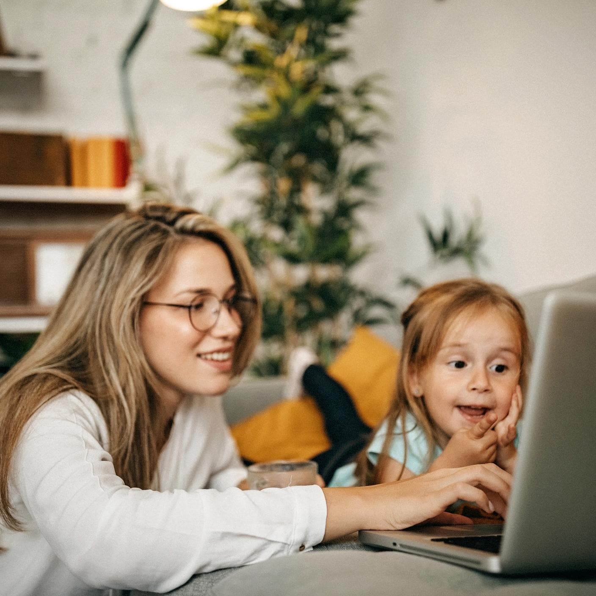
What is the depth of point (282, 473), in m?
0.982
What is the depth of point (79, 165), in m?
2.967
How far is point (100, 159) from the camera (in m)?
2.973
